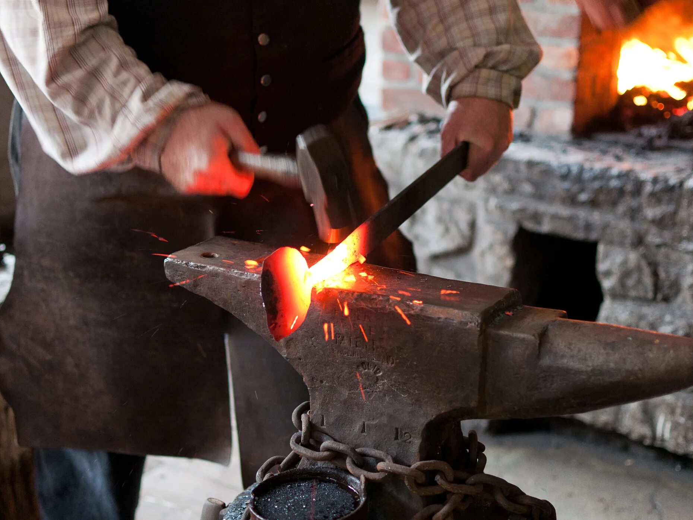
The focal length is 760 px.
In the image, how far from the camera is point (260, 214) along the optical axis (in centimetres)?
144

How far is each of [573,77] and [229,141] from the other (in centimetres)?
141

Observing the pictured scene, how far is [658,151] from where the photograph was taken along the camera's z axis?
83.4 inches

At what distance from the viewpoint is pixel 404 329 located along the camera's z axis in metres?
0.91

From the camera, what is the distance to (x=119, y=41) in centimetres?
116

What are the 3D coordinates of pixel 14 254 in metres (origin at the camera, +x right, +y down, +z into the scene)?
(-0.70, -0.01, 1.59)

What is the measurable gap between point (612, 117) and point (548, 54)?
0.32m

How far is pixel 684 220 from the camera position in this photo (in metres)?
1.93

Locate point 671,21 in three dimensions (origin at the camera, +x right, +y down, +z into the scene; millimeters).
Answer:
(984, -721, 2319)

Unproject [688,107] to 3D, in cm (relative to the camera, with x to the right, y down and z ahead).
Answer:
(102, -46, 229)

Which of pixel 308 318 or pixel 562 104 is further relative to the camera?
pixel 562 104

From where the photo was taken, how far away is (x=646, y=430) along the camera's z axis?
2.19 metres

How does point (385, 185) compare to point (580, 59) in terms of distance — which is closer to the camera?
point (385, 185)

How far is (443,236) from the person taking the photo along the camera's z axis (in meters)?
2.38

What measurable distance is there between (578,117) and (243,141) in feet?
4.73

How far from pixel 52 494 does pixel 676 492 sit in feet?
5.46

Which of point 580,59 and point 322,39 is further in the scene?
point 580,59

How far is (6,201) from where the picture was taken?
344 centimetres

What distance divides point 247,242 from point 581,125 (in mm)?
1473

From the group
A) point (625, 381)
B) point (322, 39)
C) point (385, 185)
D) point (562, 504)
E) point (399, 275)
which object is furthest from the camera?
point (562, 504)

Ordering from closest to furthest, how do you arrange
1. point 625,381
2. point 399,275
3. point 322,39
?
point 625,381 < point 399,275 < point 322,39

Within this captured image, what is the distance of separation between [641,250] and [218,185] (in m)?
1.34

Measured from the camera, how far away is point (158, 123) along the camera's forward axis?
1135 millimetres
